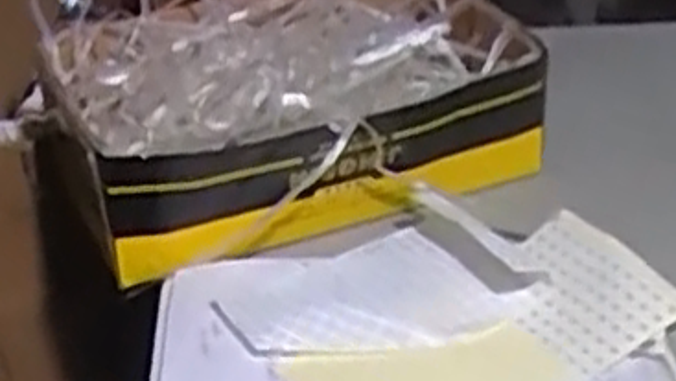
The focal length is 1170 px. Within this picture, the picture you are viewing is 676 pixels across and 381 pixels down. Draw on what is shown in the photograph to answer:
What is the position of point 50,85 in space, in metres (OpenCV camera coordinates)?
(-0.225, -0.082, 0.918)

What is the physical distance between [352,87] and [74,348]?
1.259 feet

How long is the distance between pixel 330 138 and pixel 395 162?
7.6 cm

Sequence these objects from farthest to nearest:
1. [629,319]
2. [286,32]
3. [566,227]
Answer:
1. [286,32]
2. [566,227]
3. [629,319]

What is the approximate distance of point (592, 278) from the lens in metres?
0.76

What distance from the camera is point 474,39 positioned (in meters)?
0.95

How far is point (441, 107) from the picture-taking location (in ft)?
2.76

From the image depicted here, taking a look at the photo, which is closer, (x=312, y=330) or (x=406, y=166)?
(x=312, y=330)

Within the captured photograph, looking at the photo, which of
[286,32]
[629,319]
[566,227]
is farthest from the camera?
[286,32]

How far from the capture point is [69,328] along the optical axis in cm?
106.3

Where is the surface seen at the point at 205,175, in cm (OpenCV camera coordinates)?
(-8.8, -1.0, 77.4)

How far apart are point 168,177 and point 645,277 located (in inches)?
12.54

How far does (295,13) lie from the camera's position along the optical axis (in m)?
1.04

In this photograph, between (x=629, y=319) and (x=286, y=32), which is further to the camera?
(x=286, y=32)

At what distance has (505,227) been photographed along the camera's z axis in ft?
2.74

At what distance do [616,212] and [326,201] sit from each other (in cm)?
35.3

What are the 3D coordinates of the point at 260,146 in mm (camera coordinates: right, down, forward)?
(-53, -30, 800)

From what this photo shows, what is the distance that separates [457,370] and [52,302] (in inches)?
18.90

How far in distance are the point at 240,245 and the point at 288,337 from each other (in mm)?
106

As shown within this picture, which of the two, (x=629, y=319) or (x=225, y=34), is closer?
(x=629, y=319)

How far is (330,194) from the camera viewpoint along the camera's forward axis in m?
0.86

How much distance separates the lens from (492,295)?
772 mm

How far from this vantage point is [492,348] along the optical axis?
724 millimetres
